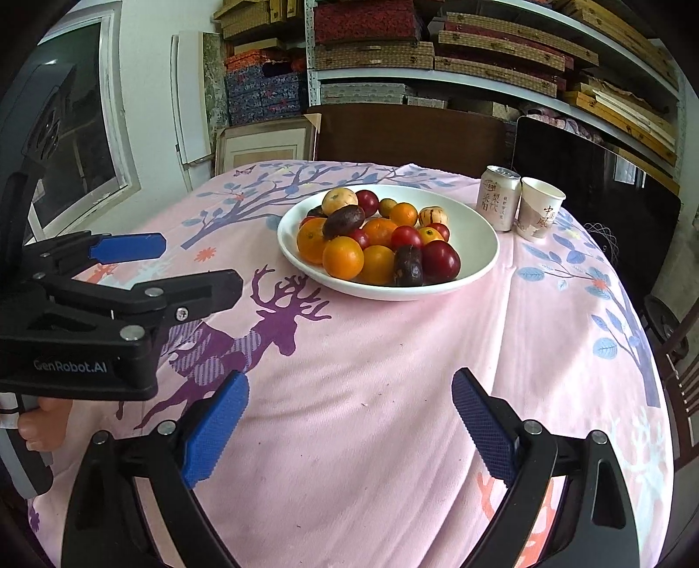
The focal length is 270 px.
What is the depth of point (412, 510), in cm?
11.7
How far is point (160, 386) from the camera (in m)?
0.178
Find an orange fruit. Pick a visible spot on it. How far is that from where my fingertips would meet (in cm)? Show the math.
Where the fingertips would meet: at (353, 372), depth ≈ 12.9 cm
Orange fruit: at (343, 255), depth ≈ 21.0 cm
Forward = object depth - fingertip depth = 21.0 - 12.9 = 8.1 cm
Right of the fingertips ≈ -0.7 cm
Down from the fingertips ≈ -7.0 cm
Distance = sqrt(forward^2 + right^2 + down^2) = sqrt(8.1^2 + (-0.7)^2 + (-7.0)^2) = 10.7 cm
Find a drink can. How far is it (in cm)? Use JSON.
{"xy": [501, 188], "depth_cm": 30.8}
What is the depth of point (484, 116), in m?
0.796
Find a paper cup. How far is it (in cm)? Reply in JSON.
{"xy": [542, 200], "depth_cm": 27.9}
